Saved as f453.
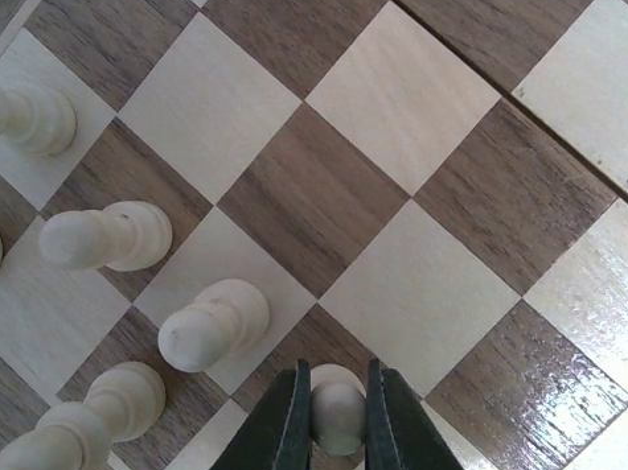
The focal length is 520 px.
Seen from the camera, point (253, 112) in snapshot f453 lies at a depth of 4.4 in.
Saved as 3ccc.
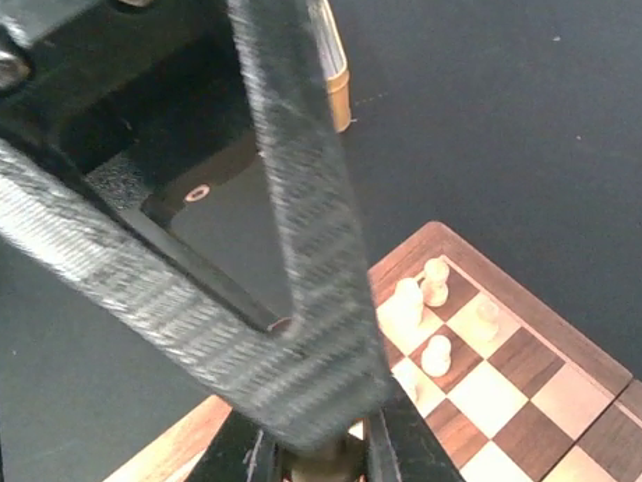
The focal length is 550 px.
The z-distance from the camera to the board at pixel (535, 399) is 11.5 in.
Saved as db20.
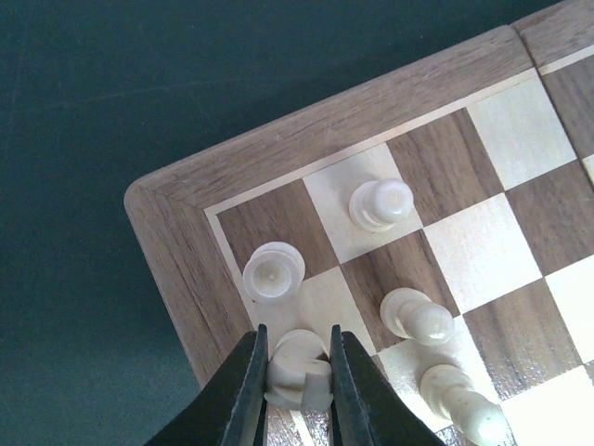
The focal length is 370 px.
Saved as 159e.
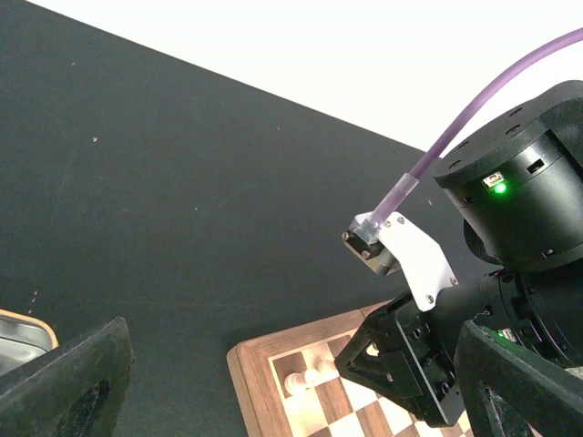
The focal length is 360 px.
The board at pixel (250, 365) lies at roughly 11.1 in from the camera.
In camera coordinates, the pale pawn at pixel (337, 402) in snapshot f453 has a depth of 3.4 in.
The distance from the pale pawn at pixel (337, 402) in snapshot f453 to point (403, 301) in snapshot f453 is 1.2 in.
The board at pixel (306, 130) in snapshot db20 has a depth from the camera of 4.7 in.
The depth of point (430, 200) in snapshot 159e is 24.6 in.
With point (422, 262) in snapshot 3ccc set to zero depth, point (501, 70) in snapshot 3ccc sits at 4.9 in.
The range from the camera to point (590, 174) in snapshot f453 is 4.0 in.
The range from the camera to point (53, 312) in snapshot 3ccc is 14.6 in.
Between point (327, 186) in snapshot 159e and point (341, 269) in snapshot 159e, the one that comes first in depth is point (341, 269) in snapshot 159e.
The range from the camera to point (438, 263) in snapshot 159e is 9.4 in.
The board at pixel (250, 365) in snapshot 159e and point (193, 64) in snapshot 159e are 16.9 in apart.
